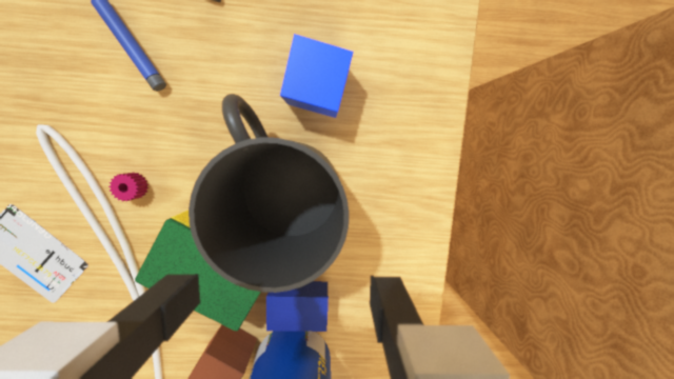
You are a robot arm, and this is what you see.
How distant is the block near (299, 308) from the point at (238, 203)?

~107 mm.

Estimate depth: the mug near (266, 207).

~262 mm.

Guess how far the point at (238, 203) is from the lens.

~240 mm.

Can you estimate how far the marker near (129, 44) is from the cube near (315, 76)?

~158 mm.

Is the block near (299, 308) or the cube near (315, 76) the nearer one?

The cube.

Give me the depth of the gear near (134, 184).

~242 mm.

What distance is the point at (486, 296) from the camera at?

~695 mm.

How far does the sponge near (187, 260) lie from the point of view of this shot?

~231 mm.

